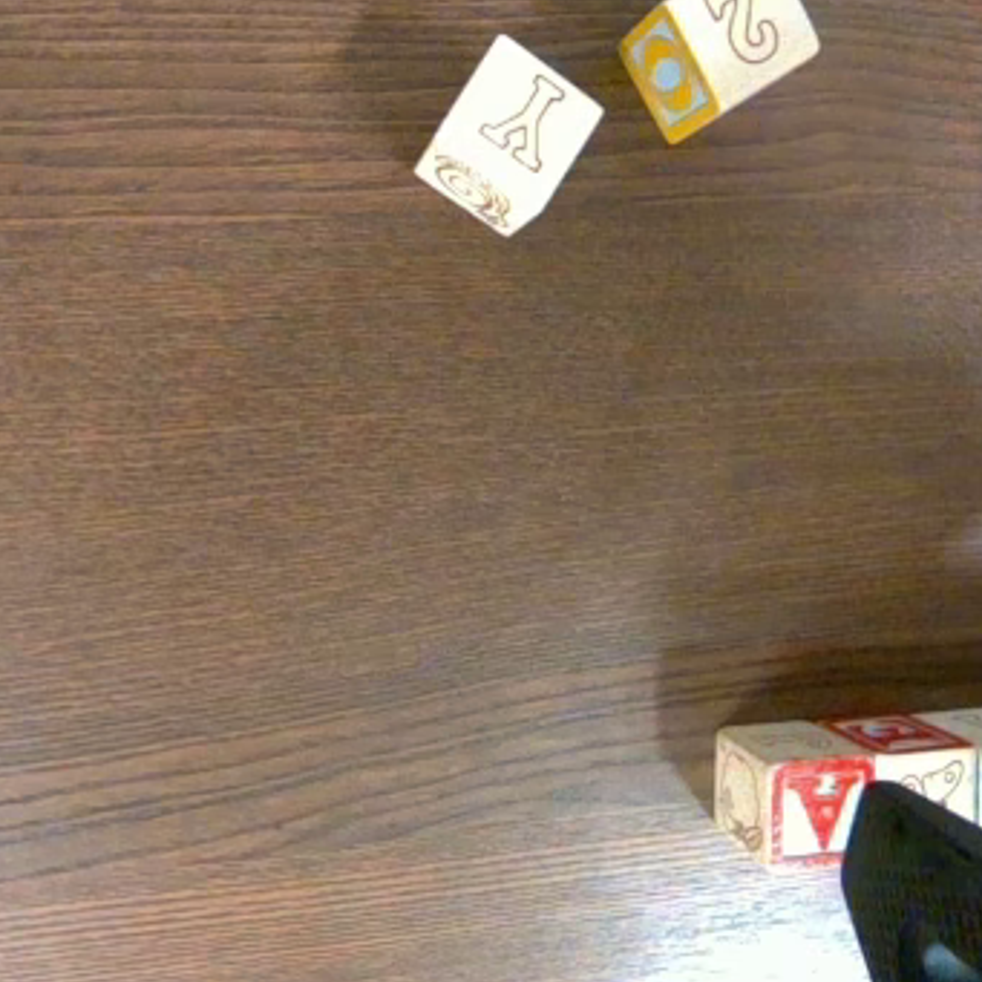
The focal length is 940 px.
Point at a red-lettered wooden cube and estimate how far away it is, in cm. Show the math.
Position in the image: (799, 776)
Edges: (794, 724), (794, 862)
Size in pixels = 862 - 724 = 138 px
Actual size ≈ 3.7 cm
Distance = focal length * actual size / size in pixels = 940 * 3.7 / 138 = 25.2 cm
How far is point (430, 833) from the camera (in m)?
0.260
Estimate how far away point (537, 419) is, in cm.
25.5
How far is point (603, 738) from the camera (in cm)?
26.5
